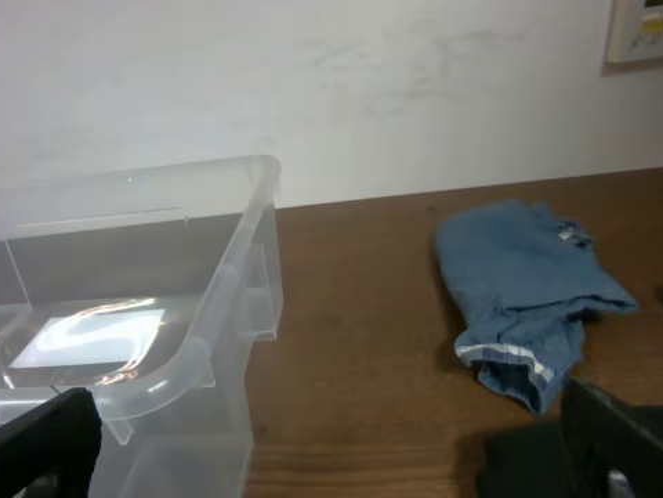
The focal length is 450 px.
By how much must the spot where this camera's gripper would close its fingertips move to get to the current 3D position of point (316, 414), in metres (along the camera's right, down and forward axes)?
(-0.006, 0.081, 0.220)

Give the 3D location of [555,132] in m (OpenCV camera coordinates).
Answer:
(0.291, -0.152, 0.593)

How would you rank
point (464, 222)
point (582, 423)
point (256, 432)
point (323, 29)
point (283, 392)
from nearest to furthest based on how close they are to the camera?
point (582, 423) → point (256, 432) → point (283, 392) → point (464, 222) → point (323, 29)

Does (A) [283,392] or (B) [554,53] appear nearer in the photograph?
(A) [283,392]

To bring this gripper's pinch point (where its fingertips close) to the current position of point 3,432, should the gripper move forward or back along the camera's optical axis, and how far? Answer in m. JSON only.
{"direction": "back", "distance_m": 0.028}

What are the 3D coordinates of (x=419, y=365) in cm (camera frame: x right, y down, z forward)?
(6.6, 8.9, 34.6)

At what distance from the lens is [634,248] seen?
1.490ft

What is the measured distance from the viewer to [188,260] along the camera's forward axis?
43.5 cm

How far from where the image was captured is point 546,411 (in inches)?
11.72

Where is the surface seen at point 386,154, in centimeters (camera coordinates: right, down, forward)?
(7.3, -12.8, 60.9)

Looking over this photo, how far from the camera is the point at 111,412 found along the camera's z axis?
0.504 ft

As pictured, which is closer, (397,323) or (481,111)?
(397,323)

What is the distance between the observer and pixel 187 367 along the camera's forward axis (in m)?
0.168

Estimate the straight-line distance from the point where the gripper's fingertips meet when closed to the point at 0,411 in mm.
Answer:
155

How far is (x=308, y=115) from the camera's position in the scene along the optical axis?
1.911 ft

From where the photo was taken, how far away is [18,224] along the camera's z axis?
1.344 feet

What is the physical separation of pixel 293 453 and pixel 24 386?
0.809 ft

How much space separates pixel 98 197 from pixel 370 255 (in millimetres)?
280

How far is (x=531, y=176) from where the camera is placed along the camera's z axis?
623mm

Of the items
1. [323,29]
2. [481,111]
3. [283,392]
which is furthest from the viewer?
[481,111]

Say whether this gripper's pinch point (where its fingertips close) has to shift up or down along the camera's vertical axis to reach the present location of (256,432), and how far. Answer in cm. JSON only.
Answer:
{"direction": "down", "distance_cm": 9.1}

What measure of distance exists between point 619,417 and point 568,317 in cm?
31.0

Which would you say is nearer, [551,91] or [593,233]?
[593,233]

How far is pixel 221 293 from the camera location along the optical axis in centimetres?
21.1

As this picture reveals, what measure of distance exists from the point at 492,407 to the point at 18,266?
0.448m

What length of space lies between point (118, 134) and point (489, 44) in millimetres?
488

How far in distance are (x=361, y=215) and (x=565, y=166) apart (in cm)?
28.7
